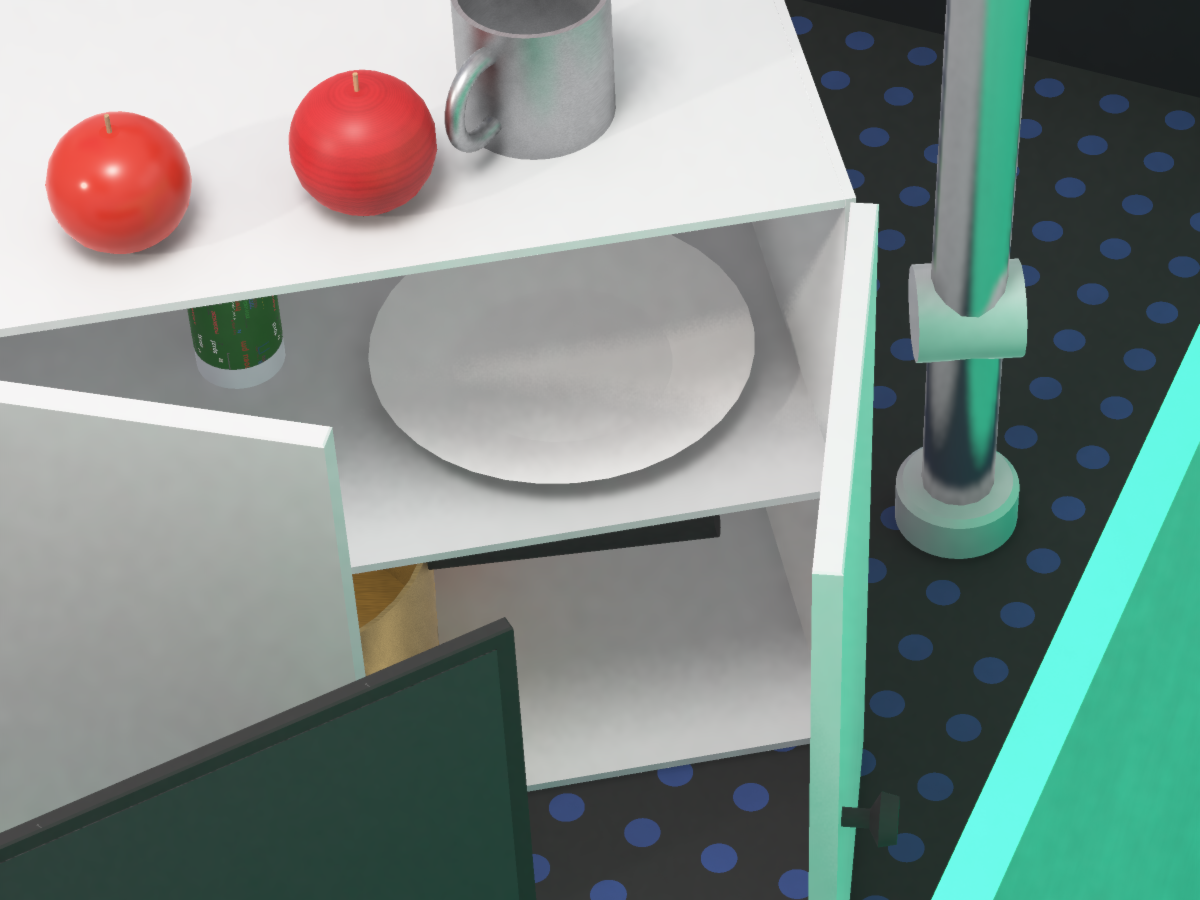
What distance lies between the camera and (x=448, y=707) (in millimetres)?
1472

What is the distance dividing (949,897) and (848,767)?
54.2 cm

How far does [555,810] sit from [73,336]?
15.31 inches

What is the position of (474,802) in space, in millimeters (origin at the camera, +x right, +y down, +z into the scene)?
(-57, 159, 1525)

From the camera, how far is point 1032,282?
2.254 meters

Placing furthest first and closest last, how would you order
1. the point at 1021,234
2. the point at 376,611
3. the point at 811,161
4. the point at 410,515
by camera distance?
the point at 1021,234 → the point at 376,611 → the point at 410,515 → the point at 811,161

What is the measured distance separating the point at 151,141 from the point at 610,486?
0.344 metres

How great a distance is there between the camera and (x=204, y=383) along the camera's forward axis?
190.7 cm

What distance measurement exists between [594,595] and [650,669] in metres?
0.069

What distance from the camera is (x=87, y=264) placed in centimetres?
167.0

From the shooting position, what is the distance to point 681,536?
6.288 feet

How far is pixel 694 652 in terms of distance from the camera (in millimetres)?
2029

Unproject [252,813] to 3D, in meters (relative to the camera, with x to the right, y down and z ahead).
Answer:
(-0.149, 0.156, 1.452)

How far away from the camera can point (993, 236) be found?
6.252ft

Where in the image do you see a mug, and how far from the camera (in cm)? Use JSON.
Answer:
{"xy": [531, 76], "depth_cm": 167.4}

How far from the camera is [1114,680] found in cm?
131.5

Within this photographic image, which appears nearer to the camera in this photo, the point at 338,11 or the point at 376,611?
the point at 338,11

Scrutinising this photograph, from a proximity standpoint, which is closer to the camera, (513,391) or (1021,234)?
(513,391)
